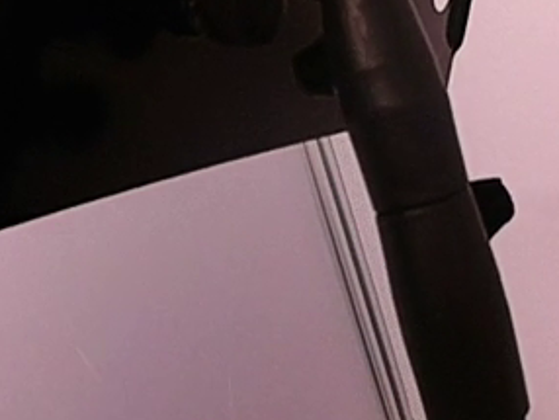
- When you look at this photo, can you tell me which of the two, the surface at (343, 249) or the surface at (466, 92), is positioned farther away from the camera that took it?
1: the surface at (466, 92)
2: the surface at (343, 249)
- 2
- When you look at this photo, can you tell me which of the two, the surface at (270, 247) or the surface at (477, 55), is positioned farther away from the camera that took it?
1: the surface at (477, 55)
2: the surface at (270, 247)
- 2
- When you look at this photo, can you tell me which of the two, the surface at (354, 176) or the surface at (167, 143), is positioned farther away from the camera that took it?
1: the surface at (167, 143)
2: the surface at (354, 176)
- 2
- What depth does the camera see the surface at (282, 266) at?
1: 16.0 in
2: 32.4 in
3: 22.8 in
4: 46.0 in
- 2
